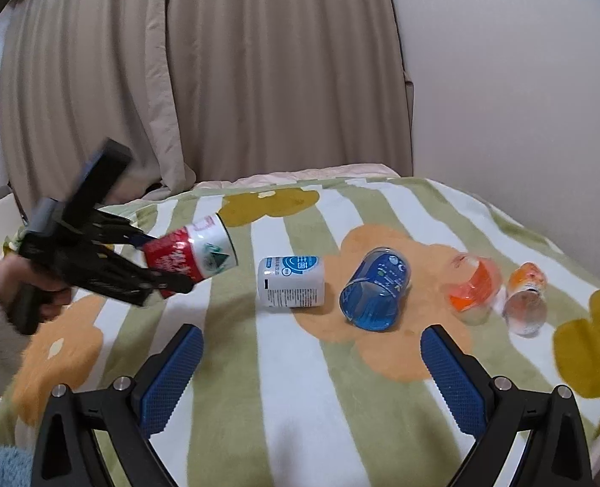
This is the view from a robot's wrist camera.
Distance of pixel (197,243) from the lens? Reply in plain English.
22.0 centimeters from the camera.

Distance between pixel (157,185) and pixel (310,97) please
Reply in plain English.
roughly 65.4 centimeters

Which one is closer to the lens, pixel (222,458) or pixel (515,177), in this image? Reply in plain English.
Pretty sure it's pixel (222,458).

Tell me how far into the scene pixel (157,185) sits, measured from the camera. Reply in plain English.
It's roughly 86.8 centimeters from the lens.

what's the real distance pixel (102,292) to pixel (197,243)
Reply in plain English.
Just about 9.7 centimeters.

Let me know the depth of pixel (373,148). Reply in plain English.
Around 92.9 centimeters.

